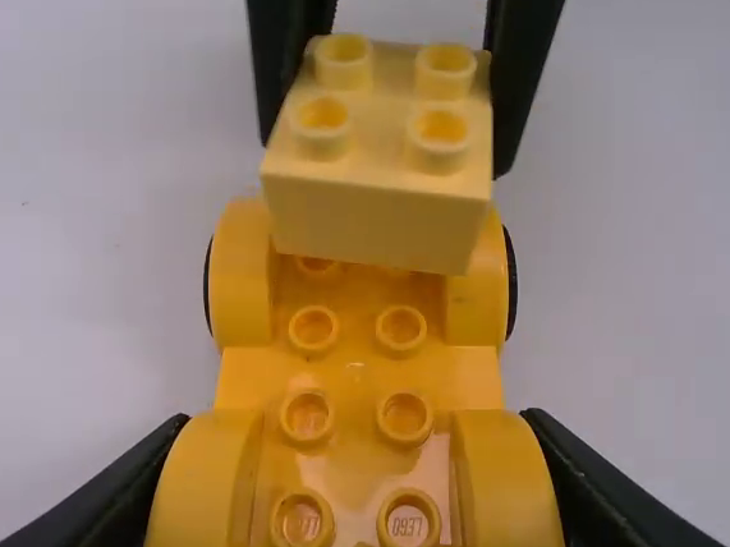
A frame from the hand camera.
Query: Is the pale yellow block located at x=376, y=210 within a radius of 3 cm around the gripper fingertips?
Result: No.
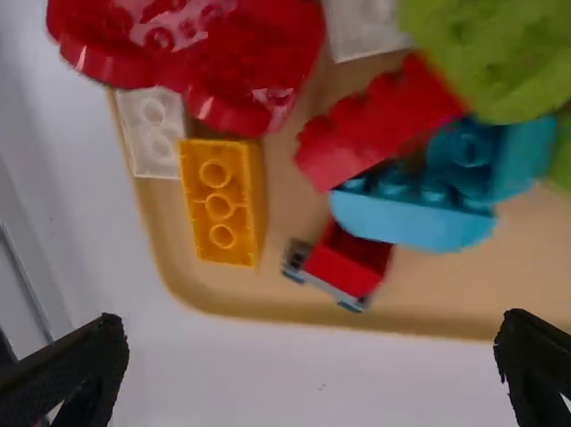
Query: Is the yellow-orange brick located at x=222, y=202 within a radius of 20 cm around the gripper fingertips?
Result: Yes.
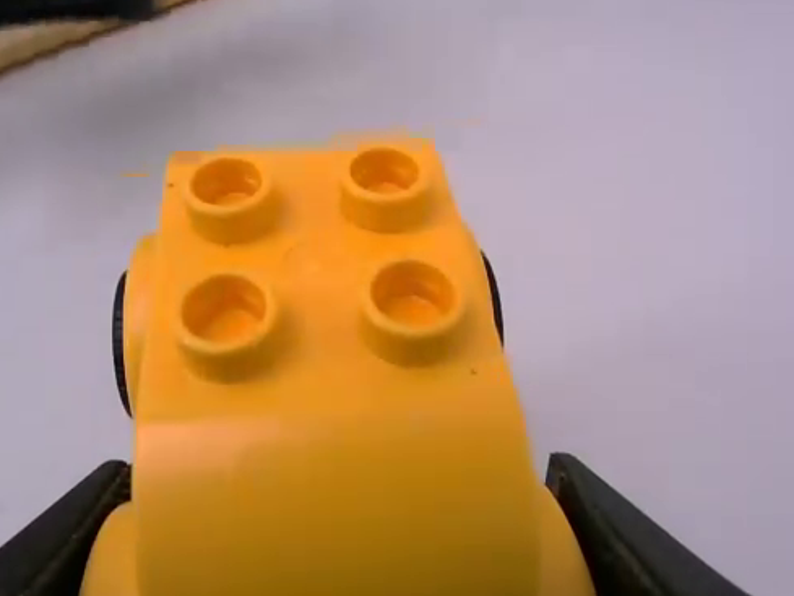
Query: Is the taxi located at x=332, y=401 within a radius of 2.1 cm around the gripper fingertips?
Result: No.
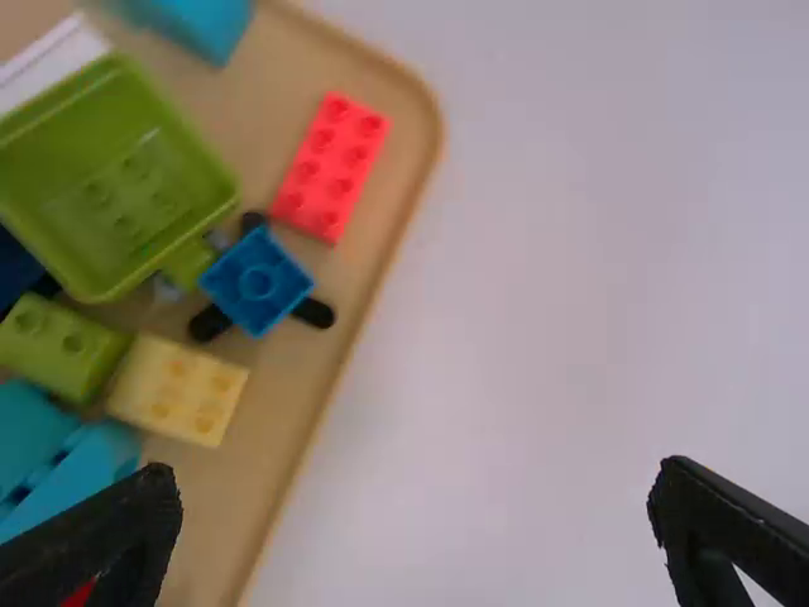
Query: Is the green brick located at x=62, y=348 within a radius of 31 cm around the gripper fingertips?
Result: Yes.
